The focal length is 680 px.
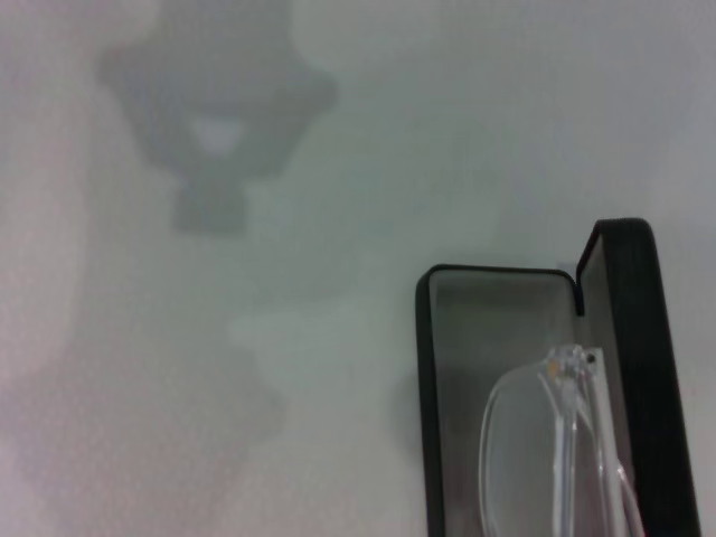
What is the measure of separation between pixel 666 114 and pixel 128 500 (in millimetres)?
295

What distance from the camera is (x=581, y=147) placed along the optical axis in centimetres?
31.5

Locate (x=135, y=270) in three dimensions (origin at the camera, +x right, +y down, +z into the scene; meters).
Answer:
(-0.081, 0.000, 0.240)

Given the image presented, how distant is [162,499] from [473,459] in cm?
11.1

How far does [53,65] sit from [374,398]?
0.564 ft

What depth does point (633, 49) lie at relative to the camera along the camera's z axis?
34.7 centimetres

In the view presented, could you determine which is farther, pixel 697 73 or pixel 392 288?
pixel 697 73

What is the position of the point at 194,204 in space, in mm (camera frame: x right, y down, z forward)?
(-64, -25, 254)

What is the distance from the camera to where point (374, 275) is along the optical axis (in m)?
0.266

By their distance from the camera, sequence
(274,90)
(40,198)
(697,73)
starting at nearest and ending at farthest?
(40,198), (274,90), (697,73)

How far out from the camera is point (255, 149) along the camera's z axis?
10.53 inches

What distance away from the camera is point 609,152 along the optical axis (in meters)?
0.318

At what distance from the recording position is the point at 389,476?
24.5cm

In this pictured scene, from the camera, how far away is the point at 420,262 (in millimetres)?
273

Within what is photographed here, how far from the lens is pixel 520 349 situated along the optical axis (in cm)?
27.0

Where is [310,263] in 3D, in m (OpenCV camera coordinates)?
(-0.021, -0.003, 0.260)

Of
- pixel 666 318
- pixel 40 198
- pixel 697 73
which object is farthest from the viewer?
pixel 697 73

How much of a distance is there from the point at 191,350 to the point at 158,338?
0.012 m

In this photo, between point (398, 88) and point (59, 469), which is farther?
point (398, 88)

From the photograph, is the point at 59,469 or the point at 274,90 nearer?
the point at 59,469

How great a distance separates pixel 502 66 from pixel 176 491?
0.753 ft

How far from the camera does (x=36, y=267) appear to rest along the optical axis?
231mm

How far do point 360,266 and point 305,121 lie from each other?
0.213ft
